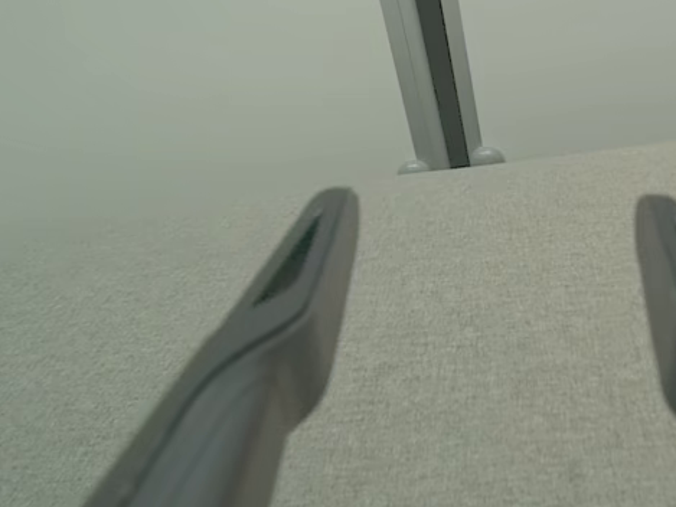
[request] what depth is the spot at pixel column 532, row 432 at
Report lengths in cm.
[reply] 24.4 cm, roughly.
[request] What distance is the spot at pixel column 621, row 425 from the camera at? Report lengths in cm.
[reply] It's about 23.4 cm away.
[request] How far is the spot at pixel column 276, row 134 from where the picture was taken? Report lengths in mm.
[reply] Its depth is about 863 mm.
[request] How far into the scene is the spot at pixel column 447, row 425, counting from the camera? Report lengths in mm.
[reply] Estimated at 259 mm.
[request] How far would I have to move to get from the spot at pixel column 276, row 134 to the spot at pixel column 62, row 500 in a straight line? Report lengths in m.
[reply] ~0.630 m
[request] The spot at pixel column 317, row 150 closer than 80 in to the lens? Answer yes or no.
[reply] yes
